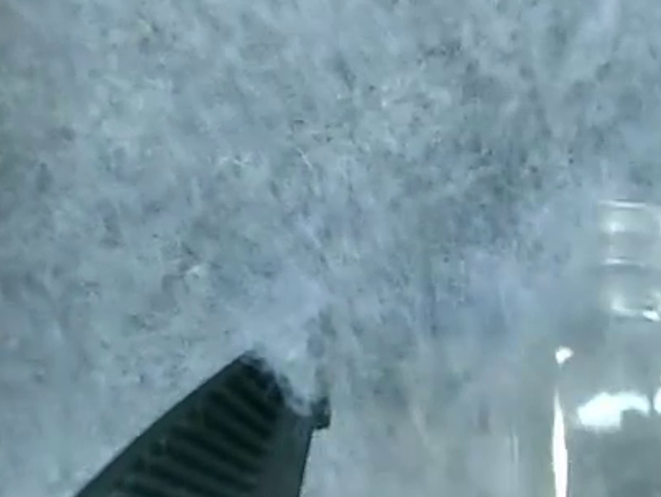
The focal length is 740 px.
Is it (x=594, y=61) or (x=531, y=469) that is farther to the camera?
(x=531, y=469)

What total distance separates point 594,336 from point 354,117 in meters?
0.056

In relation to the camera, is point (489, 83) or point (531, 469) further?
point (531, 469)

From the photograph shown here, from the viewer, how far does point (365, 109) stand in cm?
12.1

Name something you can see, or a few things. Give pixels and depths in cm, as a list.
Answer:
- bottle (627, 374): 12.8 cm

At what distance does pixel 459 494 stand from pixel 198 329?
5.8 cm

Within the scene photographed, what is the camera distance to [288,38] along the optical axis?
0.120 m

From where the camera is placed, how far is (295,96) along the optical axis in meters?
0.122

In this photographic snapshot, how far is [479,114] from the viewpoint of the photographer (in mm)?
119

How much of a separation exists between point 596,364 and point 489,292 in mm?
23

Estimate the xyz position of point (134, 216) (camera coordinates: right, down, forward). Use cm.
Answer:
(-3.5, -0.6, 13.3)

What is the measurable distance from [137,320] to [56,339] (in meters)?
0.017

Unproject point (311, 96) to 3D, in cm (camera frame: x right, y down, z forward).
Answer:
(-0.3, -2.5, 12.2)

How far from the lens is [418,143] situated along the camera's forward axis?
122 millimetres

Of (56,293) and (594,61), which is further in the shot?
(56,293)

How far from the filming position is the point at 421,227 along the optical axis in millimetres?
126

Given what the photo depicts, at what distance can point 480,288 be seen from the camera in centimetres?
12.8

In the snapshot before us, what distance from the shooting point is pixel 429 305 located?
0.130 m
